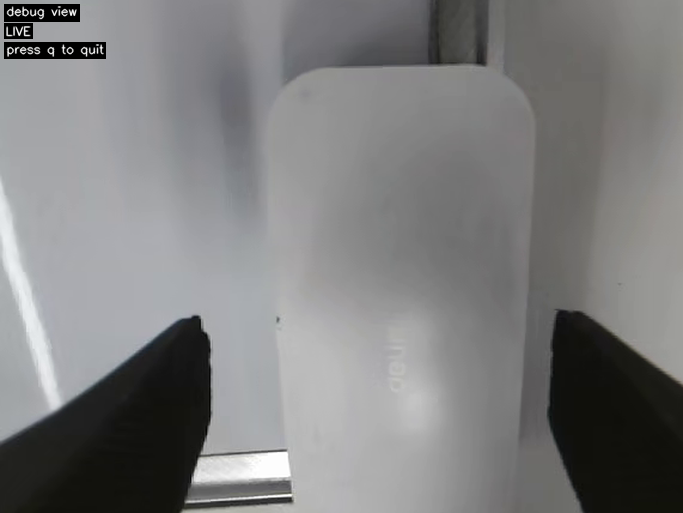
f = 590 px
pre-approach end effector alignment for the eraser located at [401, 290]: 0.6 cm to the right; 0.1 cm up
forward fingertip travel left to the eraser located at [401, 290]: 2.4 cm
